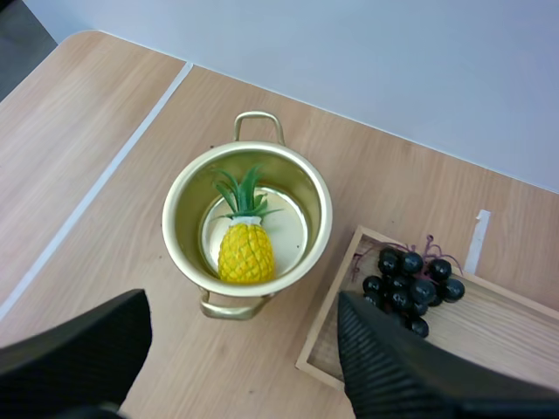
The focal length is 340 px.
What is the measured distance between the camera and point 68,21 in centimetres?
57.3

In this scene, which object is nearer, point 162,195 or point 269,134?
point 162,195

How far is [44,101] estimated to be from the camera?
19.73 inches

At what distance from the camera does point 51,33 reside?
2.055 feet

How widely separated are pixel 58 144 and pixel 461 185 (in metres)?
0.537

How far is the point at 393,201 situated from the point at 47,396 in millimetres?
388

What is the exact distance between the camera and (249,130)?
0.460 m

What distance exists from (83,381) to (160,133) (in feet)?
1.416

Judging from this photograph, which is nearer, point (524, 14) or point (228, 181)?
point (524, 14)

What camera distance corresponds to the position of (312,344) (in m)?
0.324

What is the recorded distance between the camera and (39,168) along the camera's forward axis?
17.79 inches

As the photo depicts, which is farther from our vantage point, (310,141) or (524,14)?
(310,141)

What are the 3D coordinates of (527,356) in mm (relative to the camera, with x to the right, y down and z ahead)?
(236, 140, 325)

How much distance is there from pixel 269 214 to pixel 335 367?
179 mm

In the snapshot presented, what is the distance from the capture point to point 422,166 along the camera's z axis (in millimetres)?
425

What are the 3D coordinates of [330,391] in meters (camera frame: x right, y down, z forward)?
(0.046, 0.175, 0.329)

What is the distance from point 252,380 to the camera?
336 millimetres

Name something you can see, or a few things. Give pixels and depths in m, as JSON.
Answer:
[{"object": "grapes", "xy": [410, 278], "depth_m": 0.323}, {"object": "pineapple", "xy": [245, 251], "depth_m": 0.328}, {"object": "pot", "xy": [319, 205], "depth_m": 0.339}]
